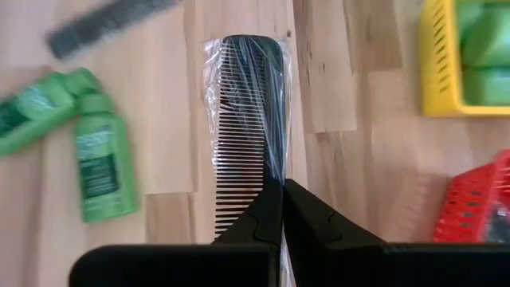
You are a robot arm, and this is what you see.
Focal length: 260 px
length of the bottle at pixel (103, 152):
0.100 m
distance from camera to the bottle at pixel (103, 152):
0.193 m
